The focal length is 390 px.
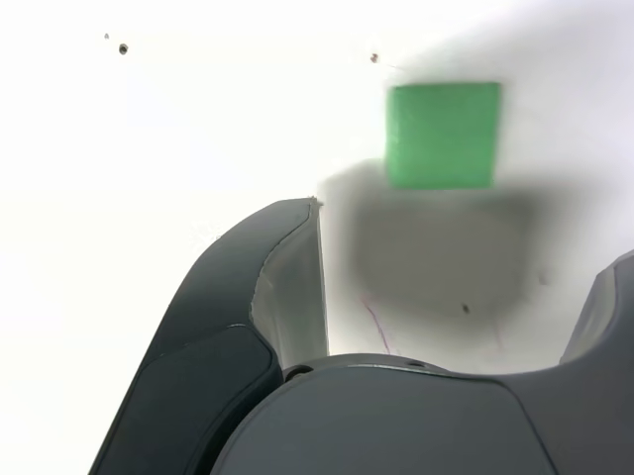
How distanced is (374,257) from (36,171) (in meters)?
0.194

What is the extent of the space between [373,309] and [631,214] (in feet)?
0.441

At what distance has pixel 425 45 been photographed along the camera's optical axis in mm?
172

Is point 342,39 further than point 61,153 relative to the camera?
No

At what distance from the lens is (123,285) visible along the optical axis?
0.232m

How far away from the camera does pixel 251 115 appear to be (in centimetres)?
19.0

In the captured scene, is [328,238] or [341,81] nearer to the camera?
[341,81]

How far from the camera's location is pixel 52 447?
0.286 m

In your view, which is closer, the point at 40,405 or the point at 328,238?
the point at 328,238

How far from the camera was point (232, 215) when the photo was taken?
0.685 feet

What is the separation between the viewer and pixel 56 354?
25.6 centimetres

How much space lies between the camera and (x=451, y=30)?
16.8 centimetres

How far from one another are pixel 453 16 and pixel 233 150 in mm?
118

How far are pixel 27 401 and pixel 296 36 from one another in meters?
0.303

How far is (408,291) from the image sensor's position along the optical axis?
21.2cm

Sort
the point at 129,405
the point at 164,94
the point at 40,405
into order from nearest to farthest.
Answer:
the point at 129,405, the point at 164,94, the point at 40,405

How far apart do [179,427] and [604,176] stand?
0.681ft

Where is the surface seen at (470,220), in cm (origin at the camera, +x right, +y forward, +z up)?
(7.9, 19.5, 0.9)

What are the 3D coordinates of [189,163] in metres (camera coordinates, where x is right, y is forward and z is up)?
(-0.065, 0.202, 0.039)

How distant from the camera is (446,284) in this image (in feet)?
0.682

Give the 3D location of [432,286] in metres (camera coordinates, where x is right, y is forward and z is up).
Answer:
(0.064, 0.209, -0.026)

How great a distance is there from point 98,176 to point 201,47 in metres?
0.091

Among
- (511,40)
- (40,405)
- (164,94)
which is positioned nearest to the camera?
(511,40)
